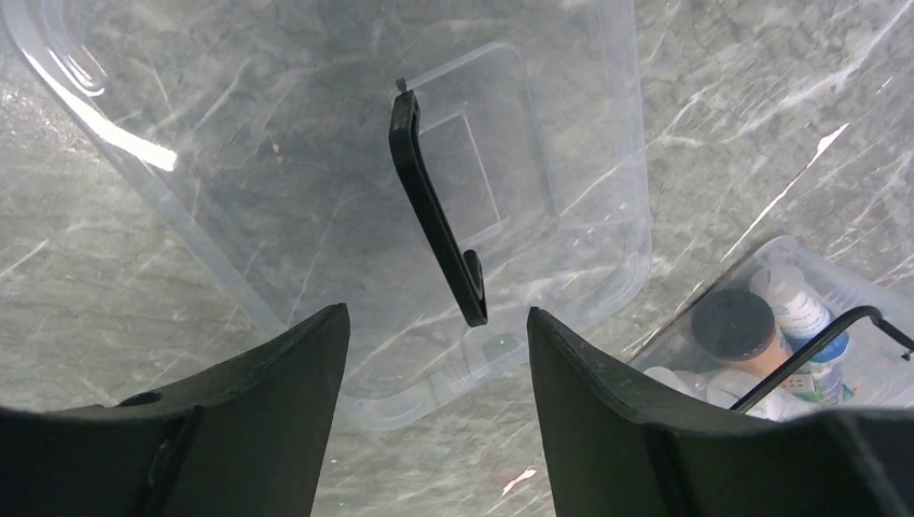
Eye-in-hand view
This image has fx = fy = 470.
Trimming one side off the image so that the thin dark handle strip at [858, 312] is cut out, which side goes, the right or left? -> Right.
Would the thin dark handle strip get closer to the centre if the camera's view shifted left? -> No.
